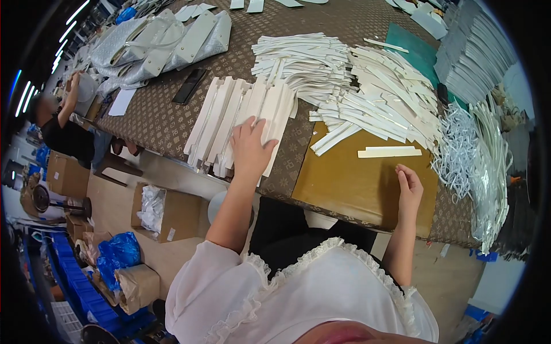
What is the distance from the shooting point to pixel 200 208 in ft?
4.098

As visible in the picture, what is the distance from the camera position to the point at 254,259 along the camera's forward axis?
0.747 feet

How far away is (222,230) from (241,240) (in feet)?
0.193

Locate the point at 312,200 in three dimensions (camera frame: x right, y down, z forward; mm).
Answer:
(95, 72, 409)

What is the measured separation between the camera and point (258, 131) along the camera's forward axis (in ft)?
1.188

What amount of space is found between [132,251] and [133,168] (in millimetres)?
885

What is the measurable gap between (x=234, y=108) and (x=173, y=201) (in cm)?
76.7

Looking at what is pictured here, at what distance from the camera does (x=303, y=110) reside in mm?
467

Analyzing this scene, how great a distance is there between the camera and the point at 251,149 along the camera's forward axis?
334 mm

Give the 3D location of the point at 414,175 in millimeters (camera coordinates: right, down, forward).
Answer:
(325, 10, 308)

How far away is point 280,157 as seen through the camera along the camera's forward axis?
44.5 centimetres

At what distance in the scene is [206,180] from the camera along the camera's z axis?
1.301 metres

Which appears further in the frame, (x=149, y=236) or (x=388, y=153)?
(x=149, y=236)

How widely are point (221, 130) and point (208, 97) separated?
115mm

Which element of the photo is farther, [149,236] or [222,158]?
[149,236]

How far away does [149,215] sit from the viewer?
91.5 centimetres

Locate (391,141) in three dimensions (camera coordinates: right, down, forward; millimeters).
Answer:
(337, -82, 411)

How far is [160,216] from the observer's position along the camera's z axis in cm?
91.6

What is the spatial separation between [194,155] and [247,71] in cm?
33.2

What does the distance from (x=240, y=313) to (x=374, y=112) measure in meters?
0.533
